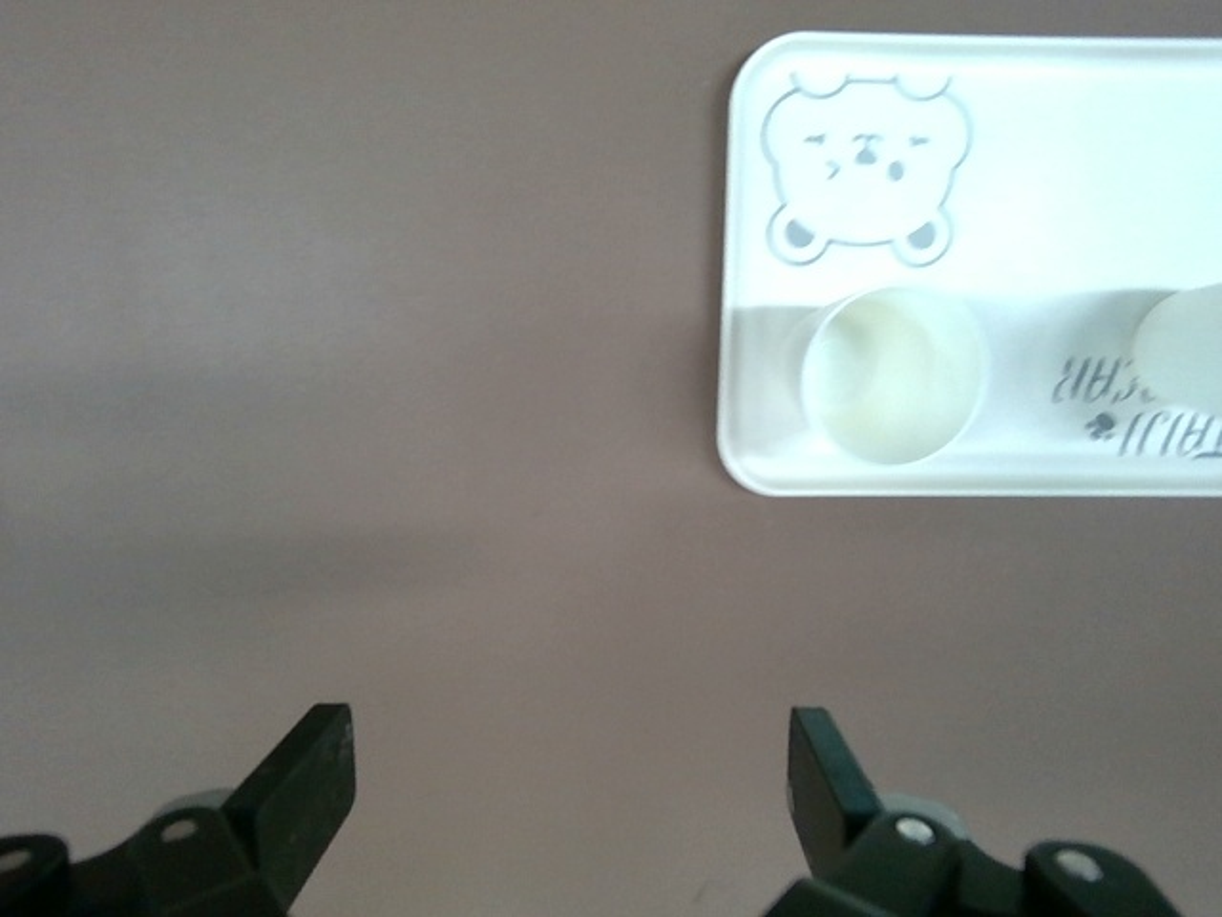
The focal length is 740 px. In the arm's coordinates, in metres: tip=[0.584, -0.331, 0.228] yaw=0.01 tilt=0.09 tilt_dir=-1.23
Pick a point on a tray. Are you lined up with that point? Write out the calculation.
Tray: at (1041, 191)
Where the gripper would land: (584, 508)
Offset right in the picture ≈ 0.232 m
Offset up in the picture ≈ 0.158 m
Picture right, in the arm's axes = (cos(yaw), sin(yaw)) = (cos(0.01), sin(0.01)) = (1.000, 0.010)
Picture up, in the arm's axes = (-sin(yaw), cos(yaw)) = (-0.010, 1.000)
Move = offset right × picture right + offset up × picture up = 0.232 × (1.000, 0.010) + 0.158 × (-0.010, 1.000) = (0.230, 0.160) m
New position = tip + move = (0.584, -0.331) + (0.230, 0.160) = (0.814, -0.171) m
Length of the move = √(0.230² + 0.160²) = 0.280 m
Lined up (within 0.02 m)? 0.280 ≥ 0.02, so no
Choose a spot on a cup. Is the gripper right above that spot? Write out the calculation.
Cup: at (892, 362)
Where the gripper would land: (584, 508)
Offset right in the picture ≈ 0.158 m
Offset up in the picture ≈ 0.074 m
Picture right, in the arm's axes = (cos(yaw), sin(yaw)) = (cos(0.01), sin(0.01)) = (1.000, 0.010)
Picture up, in the arm's axes = (-sin(yaw), cos(yaw)) = (-0.010, 1.000)
Move = offset right × picture right + offset up × picture up = 0.158 × (1.000, 0.010) + 0.074 × (-0.010, 1.000) = (0.157, 0.076) m
New position = tip + move = (0.584, -0.331) + (0.157, 0.076) = (0.741, -0.255) m
Length of the move = √(0.157² + 0.076²) = 0.174 m
Lined up (within 0.02 m)? 0.174 ≥ 0.02, so no
